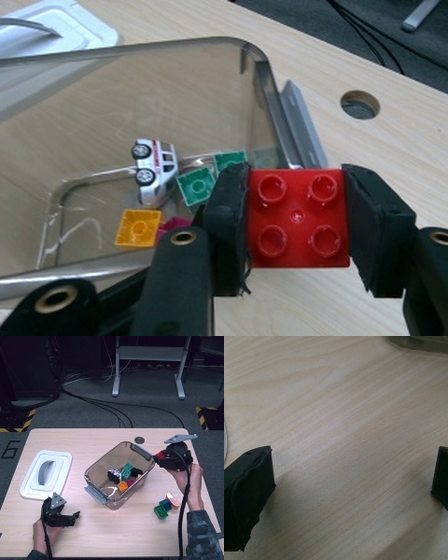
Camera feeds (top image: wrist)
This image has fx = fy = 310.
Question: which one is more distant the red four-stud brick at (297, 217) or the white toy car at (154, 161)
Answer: Farther: the white toy car

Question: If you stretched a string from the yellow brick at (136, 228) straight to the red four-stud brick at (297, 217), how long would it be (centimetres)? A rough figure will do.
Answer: Around 21 cm.

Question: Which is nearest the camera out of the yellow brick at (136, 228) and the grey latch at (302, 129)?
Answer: The grey latch is nearer.

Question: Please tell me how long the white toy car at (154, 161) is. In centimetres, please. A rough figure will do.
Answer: 6 cm end to end.

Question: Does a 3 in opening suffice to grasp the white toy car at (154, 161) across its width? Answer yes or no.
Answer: Yes

